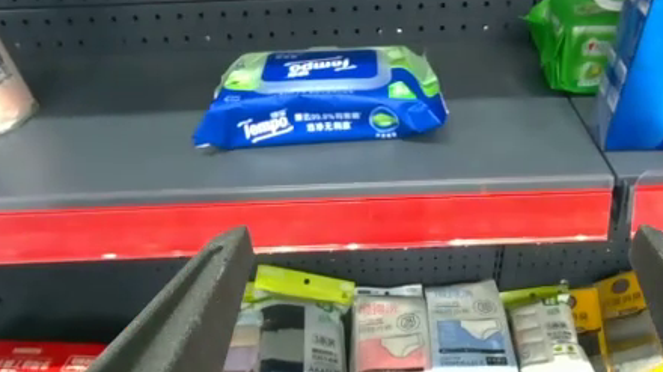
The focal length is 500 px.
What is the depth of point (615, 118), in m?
0.370
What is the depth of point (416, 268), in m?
0.802
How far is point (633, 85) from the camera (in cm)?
35.0
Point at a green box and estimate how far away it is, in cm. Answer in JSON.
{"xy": [574, 17], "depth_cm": 43.4}
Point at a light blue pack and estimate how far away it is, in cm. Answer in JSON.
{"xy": [314, 95], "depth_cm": 38.8}
